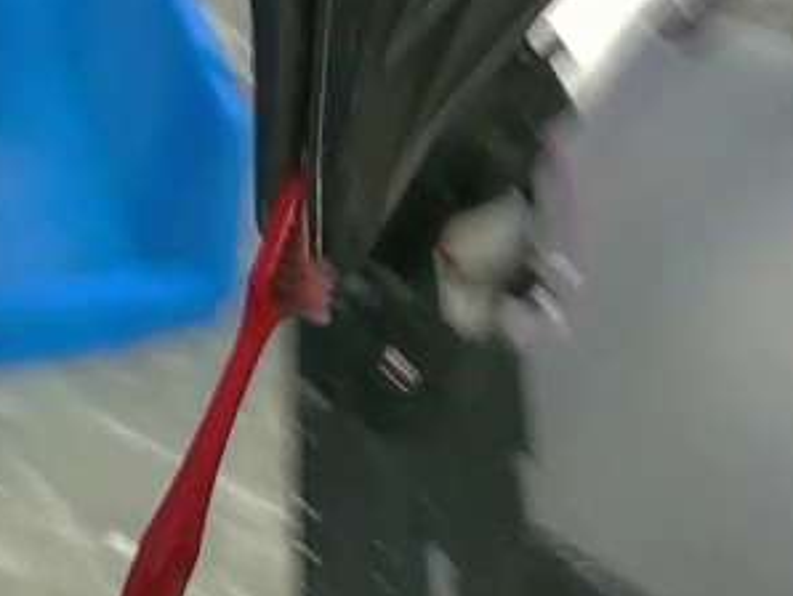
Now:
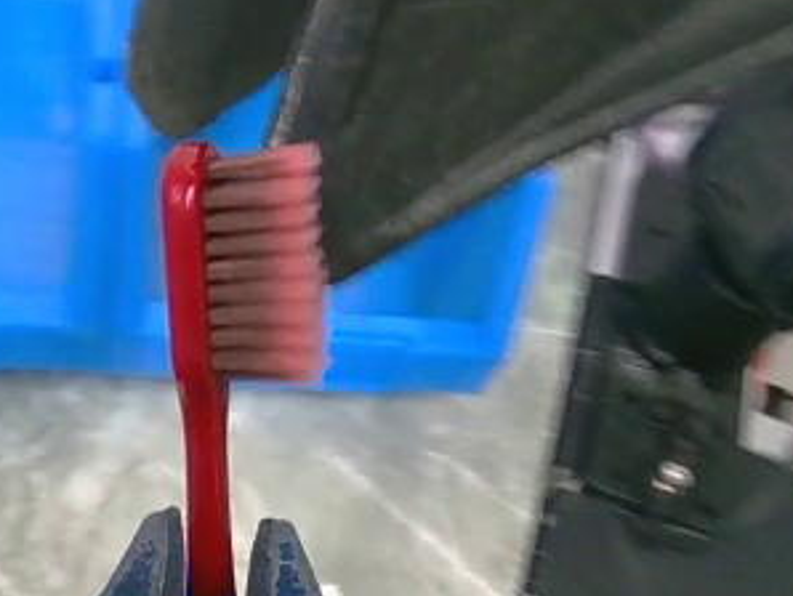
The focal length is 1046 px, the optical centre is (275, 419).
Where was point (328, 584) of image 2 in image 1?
[116, 534]
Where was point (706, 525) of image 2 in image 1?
[430, 402]
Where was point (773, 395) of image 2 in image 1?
[462, 277]
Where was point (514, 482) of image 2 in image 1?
[262, 402]
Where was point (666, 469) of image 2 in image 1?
[392, 363]
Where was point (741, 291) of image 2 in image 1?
[416, 184]
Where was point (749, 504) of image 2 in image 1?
[462, 376]
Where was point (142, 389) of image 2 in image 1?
out of view
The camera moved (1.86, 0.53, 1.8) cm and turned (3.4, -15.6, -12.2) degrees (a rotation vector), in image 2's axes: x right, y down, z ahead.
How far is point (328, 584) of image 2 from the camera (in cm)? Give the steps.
Same point in image 1: (116, 534)
Lens distortion: small
Corrected for the turn = (116, 534) rotated by (-3.4, 15.6, 12.2) degrees = (373, 590)
Disparity in x = 373 − 328 = 45 px
Pixels from centre = 373 − 275 = 98 px
Depth = (focal length × move right − pixels from centre × move ahead) ÷ disparity = (1046 × 1.86 − 98 × 1.8) ÷ 45 = (1945.56 − 176.4) ÷ 45 = 1769.16 ÷ 45 = 39.3 cm
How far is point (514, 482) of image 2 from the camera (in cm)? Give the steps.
Same point in image 1: (262, 402)
Lens distortion: small
Corrected for the turn = (262, 402) rotated by (-3.4, 15.6, 12.2) degrees = (548, 493)
Disparity in x = 548 − 514 = 34 px
Pixels from centre = 548 − 275 = 273 px
Depth = (focal length × move right − pixels from centre × move ahead) ÷ disparity = (1046 × 1.86 − 273 × 1.8) ÷ 34 = (1945.56 − 491.4) ÷ 34 = 1454.16 ÷ 34 = 42.8 cm
